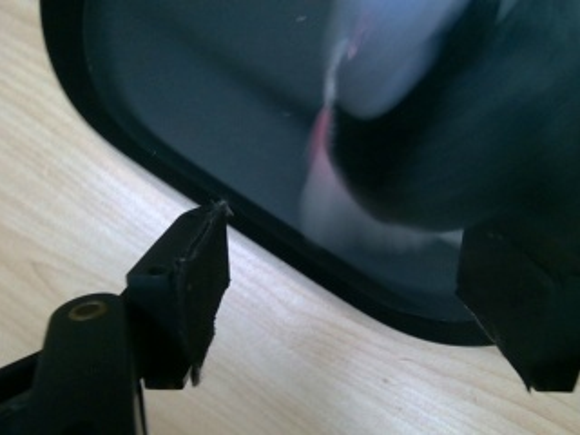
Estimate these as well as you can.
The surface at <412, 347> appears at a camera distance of 20.4 centimetres.
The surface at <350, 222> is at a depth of 20.4 centimetres.
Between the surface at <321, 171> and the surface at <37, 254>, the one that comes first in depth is the surface at <321, 171>.
